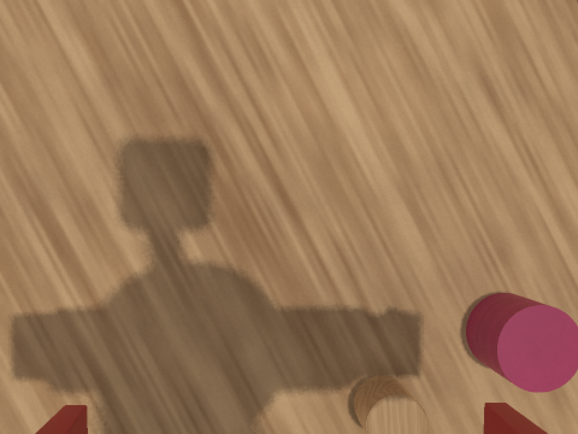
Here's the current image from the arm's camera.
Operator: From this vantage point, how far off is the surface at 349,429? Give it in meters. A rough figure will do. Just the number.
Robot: 0.24
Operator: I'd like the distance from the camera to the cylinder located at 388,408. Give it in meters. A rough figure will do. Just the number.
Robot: 0.21
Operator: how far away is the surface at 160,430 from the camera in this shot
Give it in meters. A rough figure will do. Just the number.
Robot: 0.23
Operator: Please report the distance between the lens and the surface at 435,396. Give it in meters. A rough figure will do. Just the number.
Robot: 0.24
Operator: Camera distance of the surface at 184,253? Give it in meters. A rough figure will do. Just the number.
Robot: 0.23
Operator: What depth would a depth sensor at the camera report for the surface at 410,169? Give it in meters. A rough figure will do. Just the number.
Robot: 0.23
